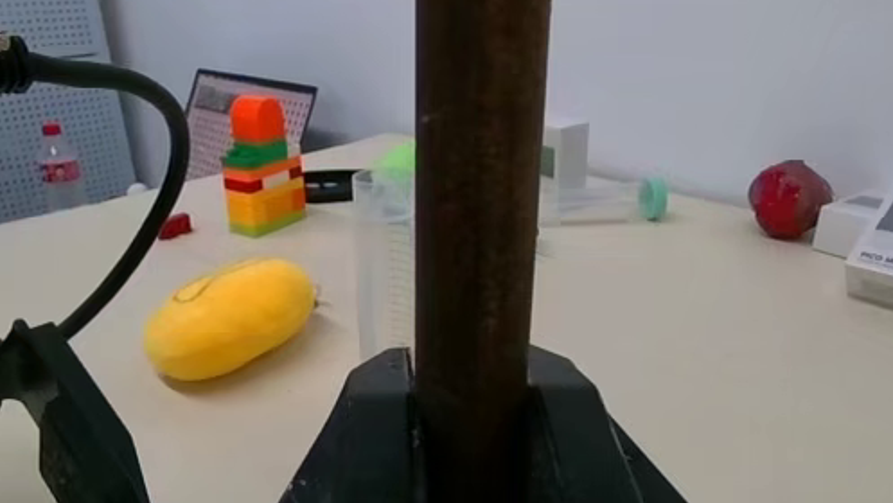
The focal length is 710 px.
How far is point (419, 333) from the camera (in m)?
0.076
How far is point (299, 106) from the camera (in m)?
1.043
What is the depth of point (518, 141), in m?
0.069
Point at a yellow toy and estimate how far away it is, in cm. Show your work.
Position in the image: (238, 313)
Opposite edges: (149, 358), (308, 278)
Span in the image = √((308 − 149)² + (358 − 278)²) = 178 px
Physical span ≈ 10.2 cm
Distance = focal length × physical span / span in the image = 710 × 10.2 / 178 = 40.7 cm
